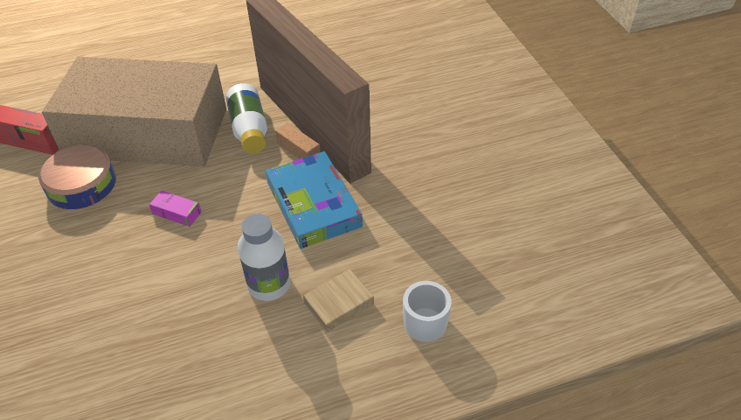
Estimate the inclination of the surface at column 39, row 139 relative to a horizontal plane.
about 90 deg
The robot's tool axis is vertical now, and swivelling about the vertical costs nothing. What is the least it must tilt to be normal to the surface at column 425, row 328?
about 89 deg
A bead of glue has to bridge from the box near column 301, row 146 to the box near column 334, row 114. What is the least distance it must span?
about 0.5 centimeters
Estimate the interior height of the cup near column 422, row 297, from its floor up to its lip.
about 4.0 centimeters
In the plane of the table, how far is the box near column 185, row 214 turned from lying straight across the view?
about 23 deg
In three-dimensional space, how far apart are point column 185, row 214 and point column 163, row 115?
about 12.9 centimeters
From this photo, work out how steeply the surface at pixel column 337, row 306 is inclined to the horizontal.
about 0 deg
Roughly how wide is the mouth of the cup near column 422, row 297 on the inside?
about 3.9 centimeters
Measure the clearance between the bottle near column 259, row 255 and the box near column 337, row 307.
about 2.6 centimeters
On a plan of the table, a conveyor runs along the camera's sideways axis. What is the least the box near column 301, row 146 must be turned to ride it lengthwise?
about 44 deg
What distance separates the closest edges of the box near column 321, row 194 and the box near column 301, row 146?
about 0.6 centimeters
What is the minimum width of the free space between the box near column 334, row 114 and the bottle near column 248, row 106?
about 1.9 centimeters
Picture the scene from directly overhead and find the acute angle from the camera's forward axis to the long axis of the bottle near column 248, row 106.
about 14 deg
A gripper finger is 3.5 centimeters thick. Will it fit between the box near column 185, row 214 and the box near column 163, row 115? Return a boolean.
true
